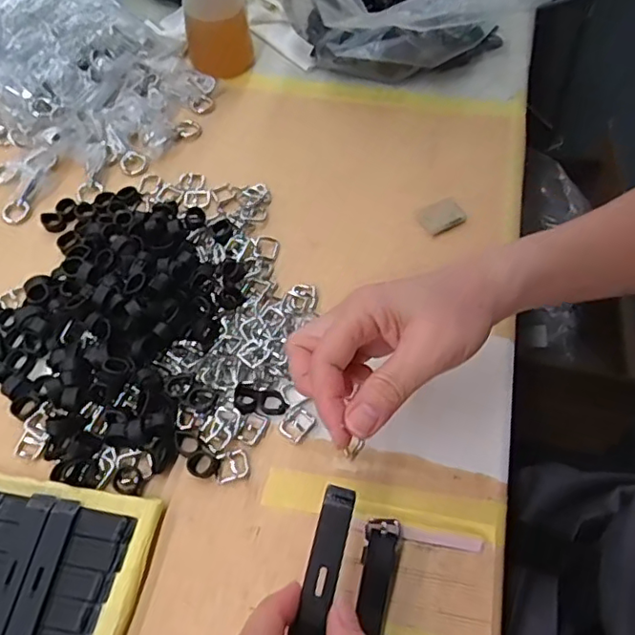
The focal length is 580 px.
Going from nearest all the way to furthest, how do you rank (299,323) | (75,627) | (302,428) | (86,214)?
(75,627) < (302,428) < (299,323) < (86,214)

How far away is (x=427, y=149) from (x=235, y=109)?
0.633 ft

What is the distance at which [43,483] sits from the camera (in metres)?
0.374

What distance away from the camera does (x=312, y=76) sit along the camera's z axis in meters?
0.588

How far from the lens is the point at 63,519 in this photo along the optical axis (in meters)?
0.355

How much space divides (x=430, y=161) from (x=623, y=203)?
0.190 meters

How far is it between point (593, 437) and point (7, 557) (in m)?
0.990

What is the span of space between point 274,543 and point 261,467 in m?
0.048

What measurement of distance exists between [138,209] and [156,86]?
0.489ft

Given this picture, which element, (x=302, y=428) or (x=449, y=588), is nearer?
(x=449, y=588)

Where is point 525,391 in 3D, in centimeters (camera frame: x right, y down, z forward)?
(37.6, 13.3, 103.5)

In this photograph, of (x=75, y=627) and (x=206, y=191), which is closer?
(x=75, y=627)

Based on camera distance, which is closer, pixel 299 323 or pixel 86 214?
pixel 299 323

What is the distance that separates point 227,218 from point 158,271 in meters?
0.080

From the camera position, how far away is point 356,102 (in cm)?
55.9

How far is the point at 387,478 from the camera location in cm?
37.4

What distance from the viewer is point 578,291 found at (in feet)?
1.211

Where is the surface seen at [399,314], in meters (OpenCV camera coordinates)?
(0.046, -0.002, 0.321)

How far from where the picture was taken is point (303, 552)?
0.352 m

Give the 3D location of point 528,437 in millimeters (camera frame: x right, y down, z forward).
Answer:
(408, 231, 1111)

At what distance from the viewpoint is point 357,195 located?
1.632ft

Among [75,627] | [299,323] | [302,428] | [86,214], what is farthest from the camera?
[86,214]

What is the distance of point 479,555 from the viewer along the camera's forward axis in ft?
1.129
